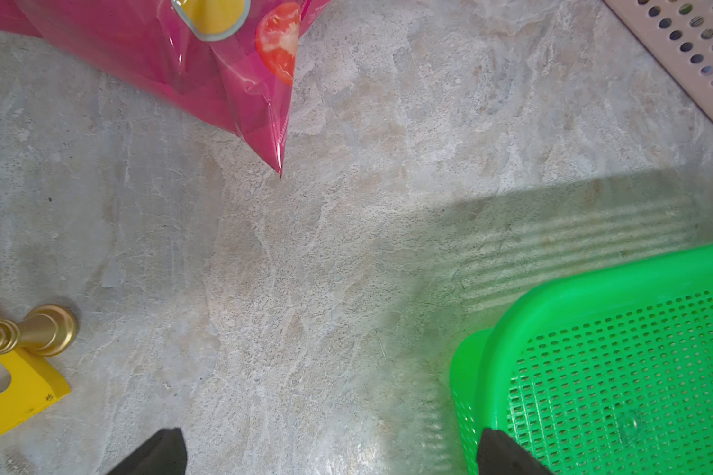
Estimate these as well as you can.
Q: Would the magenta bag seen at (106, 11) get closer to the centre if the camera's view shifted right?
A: No
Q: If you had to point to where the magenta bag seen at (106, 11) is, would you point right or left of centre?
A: Left
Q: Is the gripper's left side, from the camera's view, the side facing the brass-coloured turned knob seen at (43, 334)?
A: Yes
